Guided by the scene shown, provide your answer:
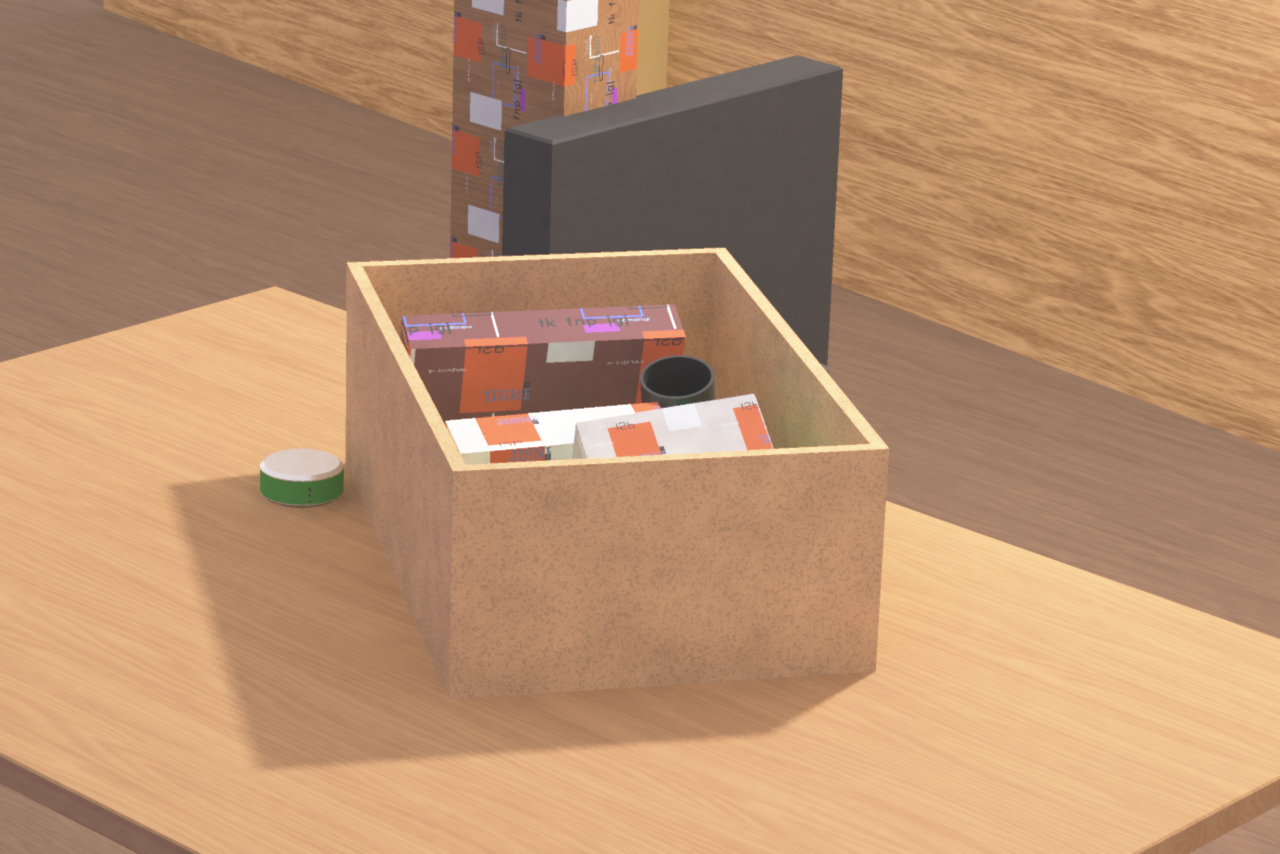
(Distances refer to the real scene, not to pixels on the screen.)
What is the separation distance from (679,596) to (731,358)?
0.54 metres

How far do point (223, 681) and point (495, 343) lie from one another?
0.50m

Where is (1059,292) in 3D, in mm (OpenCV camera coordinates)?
(728, -233, 6539)

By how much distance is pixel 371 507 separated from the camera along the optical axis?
377.8 centimetres

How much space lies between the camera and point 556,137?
487.3 cm

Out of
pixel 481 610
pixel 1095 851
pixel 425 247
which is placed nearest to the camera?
pixel 1095 851

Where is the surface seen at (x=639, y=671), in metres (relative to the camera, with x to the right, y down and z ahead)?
(0.000, 0.222, 3.424)

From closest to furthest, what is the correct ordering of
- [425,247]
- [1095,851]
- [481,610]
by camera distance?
[1095,851], [481,610], [425,247]

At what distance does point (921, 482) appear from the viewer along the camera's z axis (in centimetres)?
603.6

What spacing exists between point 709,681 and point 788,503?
0.602 ft

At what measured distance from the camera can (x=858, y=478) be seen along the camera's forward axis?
340.6 centimetres

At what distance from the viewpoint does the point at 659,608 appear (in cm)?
340.6

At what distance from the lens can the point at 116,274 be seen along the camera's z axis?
22.619 ft

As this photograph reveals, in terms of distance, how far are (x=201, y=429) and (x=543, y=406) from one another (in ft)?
1.44

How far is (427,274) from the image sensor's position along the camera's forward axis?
387.0cm

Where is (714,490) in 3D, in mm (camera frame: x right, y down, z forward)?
(67, 57, 3378)

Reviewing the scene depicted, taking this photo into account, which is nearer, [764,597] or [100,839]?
[764,597]

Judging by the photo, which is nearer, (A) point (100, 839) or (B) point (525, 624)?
(B) point (525, 624)

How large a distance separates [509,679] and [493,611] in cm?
7.0

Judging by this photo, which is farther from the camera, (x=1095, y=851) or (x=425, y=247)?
(x=425, y=247)

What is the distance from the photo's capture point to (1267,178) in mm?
6123

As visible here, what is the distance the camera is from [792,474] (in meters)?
3.39

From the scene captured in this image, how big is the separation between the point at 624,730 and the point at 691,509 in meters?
0.21
